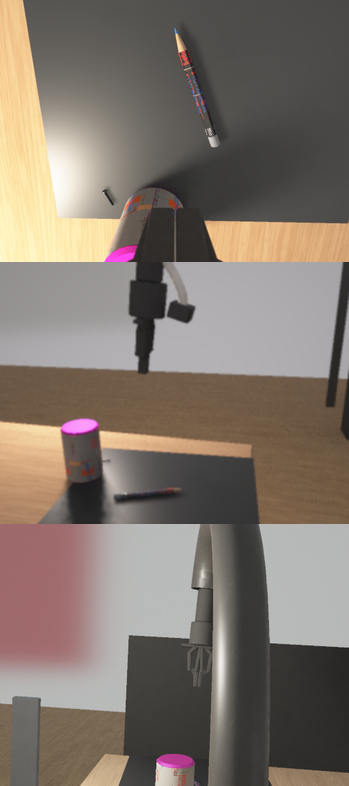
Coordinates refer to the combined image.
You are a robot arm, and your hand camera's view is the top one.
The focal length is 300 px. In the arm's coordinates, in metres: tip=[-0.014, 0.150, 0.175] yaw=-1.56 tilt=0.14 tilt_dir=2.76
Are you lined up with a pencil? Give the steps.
Pencil: pixel (197, 92)
Going straight down, the gripper lands at: (187, 94)
Offset right in the picture ≈ 0.010 m
Offset up in the picture ≈ 0.005 m
Picture right, in the arm's axes = (cos(yaw), sin(yaw)) = (cos(-1.56), sin(-1.56)) = (0.011, -1.000)
Picture up, in the arm's axes = (-sin(yaw), cos(yaw)) = (1.000, 0.011)
Move = offset right · picture right + offset up · picture up = 0.010 · (0.011, -1.000) + 0.005 · (1.000, 0.011) = (0.005, -0.010) m
New position = tip + move = (-0.014, 0.150) + (0.005, -0.010) = (-0.009, 0.140) m
Distance to move = √(0.005² + (-0.010)²) = 0.011 m
Lined up (within 0.02 m)? 0.011 < 0.02, so yes
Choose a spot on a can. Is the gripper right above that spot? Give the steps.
Can: pixel (137, 220)
Going straight down, the gripper lands at: (187, 94)
Offset right in the picture ≈ -0.046 m
Offset up in the picture ≈ -0.113 m
Picture right, in the arm's axes = (cos(yaw), sin(yaw)) = (cos(-1.56), sin(-1.56)) = (0.011, -1.000)
Picture up, in the arm's axes = (-sin(yaw), cos(yaw)) = (1.000, 0.011)
Move = offset right · picture right + offset up · picture up = -0.046 · (0.011, -1.000) + (-0.113) · (1.000, 0.011) = (-0.114, 0.045) m
New position = tip + move = (-0.014, 0.150) + (-0.114, 0.045) = (-0.128, 0.195) m
Distance to move = √((-0.114)² + 0.045²) = 0.123 m
Lined up (within 0.02 m)? 0.123 ≥ 0.02, so no
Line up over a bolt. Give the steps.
Bolt: pixel (108, 197)
Going straight down, the gripper lands at: (187, 94)
Offset right in the picture ≈ -0.094 m
Offset up in the picture ≈ -0.127 m
Picture right, in the arm's axes = (cos(yaw), sin(yaw)) = (cos(-1.56), sin(-1.56)) = (0.011, -1.000)
Picture up, in the arm's axes = (-sin(yaw), cos(yaw)) = (1.000, 0.011)
Move = offset right · picture right + offset up · picture up = -0.094 · (0.011, -1.000) + (-0.127) · (1.000, 0.011) = (-0.128, 0.093) m
New position = tip + move = (-0.014, 0.150) + (-0.128, 0.093) = (-0.142, 0.243) m
Distance to move = √((-0.128)² + 0.093²) = 0.158 m
Already lined up (within 0.02 m)? 0.158 ≥ 0.02, so no
